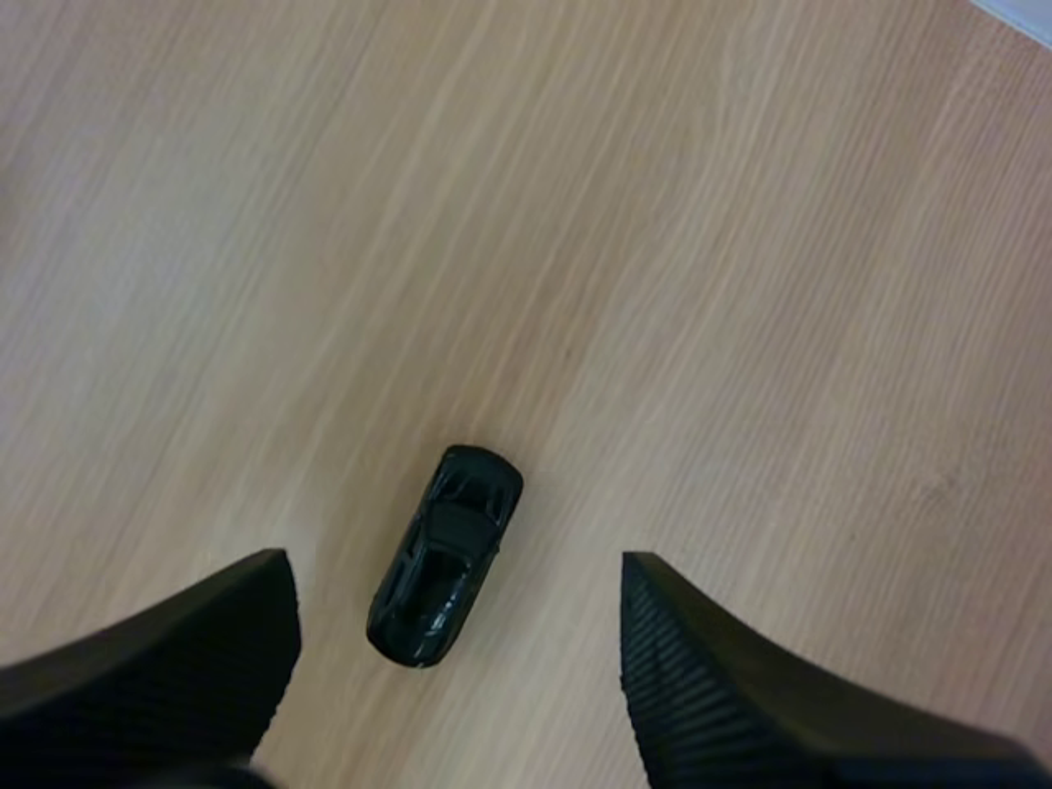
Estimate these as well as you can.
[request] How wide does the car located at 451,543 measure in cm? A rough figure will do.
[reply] I'd say 3 centimeters.
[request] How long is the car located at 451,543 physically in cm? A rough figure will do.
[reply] My estimate is 7 centimeters.
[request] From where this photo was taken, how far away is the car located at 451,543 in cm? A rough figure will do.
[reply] It's 19 centimeters away.
